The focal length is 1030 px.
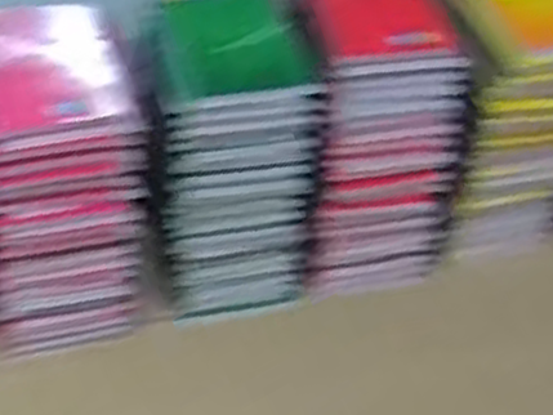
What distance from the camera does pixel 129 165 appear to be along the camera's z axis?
0.648 m

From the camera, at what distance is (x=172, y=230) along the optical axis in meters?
0.737

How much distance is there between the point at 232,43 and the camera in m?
0.714

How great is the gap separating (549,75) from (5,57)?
0.381 metres

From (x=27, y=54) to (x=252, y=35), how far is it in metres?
0.152

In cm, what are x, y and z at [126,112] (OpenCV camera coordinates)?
(-9.5, -6.0, 65.0)

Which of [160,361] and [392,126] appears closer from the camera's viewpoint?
[392,126]

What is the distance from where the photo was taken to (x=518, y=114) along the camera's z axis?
0.759 metres

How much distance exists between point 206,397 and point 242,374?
0.034 meters

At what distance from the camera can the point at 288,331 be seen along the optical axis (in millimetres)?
847

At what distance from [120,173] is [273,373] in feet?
0.867

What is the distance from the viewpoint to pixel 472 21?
29.13 inches

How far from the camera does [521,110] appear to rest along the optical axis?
757mm

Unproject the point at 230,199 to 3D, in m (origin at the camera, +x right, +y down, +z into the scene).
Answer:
(-0.033, -0.006, 0.722)

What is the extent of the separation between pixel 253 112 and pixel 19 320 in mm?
226

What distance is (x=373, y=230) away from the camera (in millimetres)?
796

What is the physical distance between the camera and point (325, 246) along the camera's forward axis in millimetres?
788

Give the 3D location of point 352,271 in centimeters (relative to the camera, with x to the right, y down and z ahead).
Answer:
(6.0, 5.0, 82.1)

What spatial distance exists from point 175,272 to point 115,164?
149 millimetres
